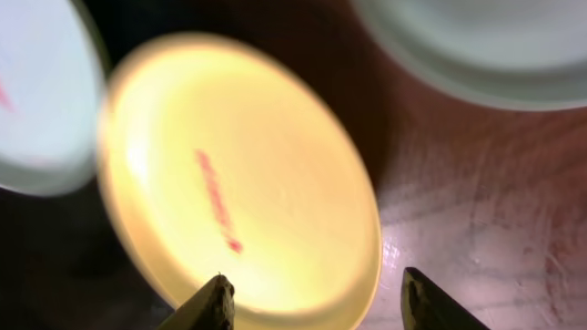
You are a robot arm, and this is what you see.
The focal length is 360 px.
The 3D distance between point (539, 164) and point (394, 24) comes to 10 cm.
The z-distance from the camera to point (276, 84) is 18 cm.
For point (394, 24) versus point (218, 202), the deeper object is point (218, 202).
